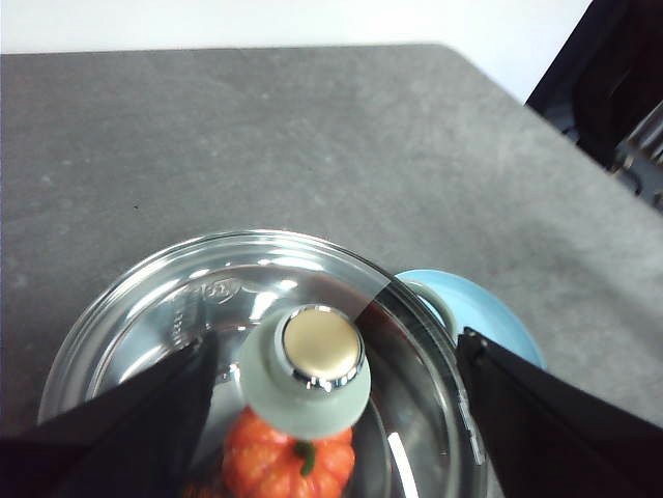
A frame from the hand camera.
- How far past the fingertips, in the pointing direction, is the orange pumpkin near (286, 464)?
- Around 0.105 metres.
- hmm, the orange pumpkin near (286, 464)... left of my hand or right?
- Left.
